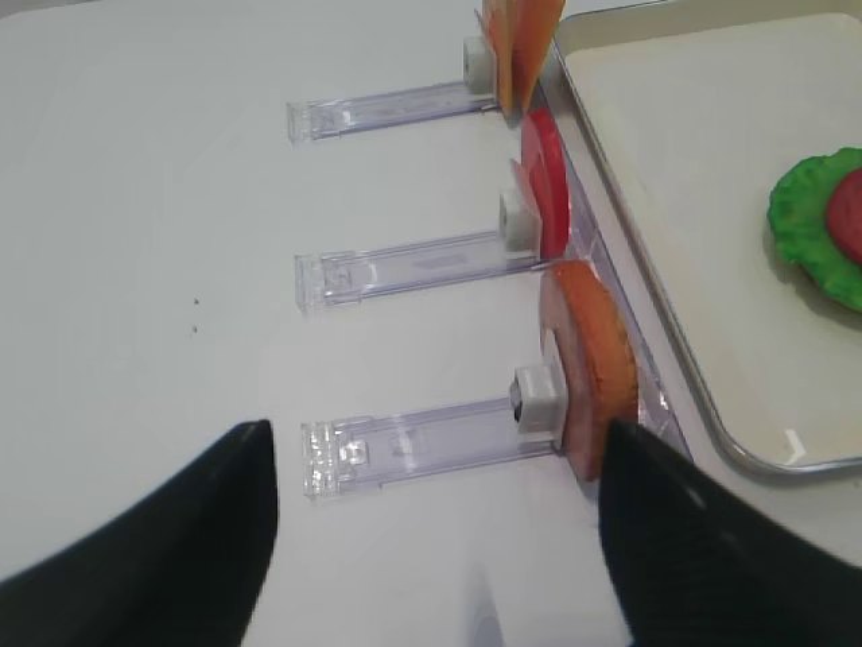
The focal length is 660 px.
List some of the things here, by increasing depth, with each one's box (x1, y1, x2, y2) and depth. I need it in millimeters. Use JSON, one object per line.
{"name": "orange toy cheese slice", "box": [540, 261, 638, 481], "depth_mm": 258}
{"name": "red toy tomato slice", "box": [521, 108, 571, 260], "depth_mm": 344}
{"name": "green toy lettuce", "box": [768, 148, 862, 311], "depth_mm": 379}
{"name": "orange toy cheese slice", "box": [512, 0, 566, 113], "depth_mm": 418}
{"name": "white tray", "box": [556, 0, 862, 473], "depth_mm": 455}
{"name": "clear plastic dispenser rack", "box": [287, 35, 498, 146], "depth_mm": 484}

